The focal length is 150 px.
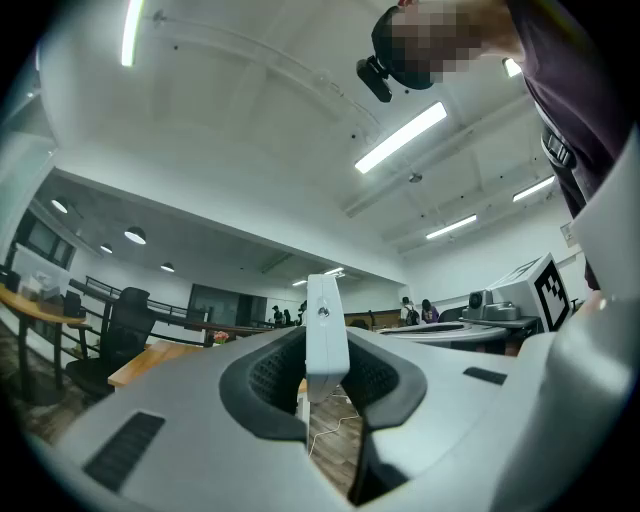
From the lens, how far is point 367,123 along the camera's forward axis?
2028 mm

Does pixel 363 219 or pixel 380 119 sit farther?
pixel 363 219

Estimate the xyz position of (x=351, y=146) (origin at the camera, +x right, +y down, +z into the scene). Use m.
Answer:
(0.570, -2.048, 2.453)

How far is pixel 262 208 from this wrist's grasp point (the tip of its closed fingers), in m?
2.578

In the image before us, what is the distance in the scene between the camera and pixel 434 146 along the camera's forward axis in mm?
2117

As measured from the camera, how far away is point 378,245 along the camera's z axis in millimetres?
4410

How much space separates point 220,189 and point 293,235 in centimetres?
139.3

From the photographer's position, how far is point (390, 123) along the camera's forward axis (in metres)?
1.965

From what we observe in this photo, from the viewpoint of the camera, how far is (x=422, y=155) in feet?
7.652

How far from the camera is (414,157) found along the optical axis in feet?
7.946

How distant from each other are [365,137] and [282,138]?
150.8 cm

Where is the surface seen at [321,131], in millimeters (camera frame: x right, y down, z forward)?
(7, -2185, 2225)

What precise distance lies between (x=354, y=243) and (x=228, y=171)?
3.036 meters

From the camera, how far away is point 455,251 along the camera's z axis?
163.77 inches

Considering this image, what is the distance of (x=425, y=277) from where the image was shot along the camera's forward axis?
470.8 cm

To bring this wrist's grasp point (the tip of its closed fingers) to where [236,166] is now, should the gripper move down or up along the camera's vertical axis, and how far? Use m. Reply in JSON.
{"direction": "up", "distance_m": 1.619}

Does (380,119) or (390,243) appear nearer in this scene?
(380,119)

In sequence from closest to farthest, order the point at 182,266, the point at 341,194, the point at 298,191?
the point at 298,191
the point at 341,194
the point at 182,266

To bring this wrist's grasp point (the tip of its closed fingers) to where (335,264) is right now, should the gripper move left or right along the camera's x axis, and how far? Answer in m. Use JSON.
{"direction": "right", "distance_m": 0.295}

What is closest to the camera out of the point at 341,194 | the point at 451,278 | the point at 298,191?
the point at 298,191

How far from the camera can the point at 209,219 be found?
1.740 meters

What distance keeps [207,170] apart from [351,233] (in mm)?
3247

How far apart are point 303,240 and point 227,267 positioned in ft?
17.690

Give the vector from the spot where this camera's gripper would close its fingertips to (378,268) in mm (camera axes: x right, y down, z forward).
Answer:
(1574, 310, 3898)

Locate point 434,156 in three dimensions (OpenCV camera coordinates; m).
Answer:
(2.256, -1.973, 2.270)

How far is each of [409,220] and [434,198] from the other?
0.984m

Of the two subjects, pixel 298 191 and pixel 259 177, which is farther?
pixel 298 191
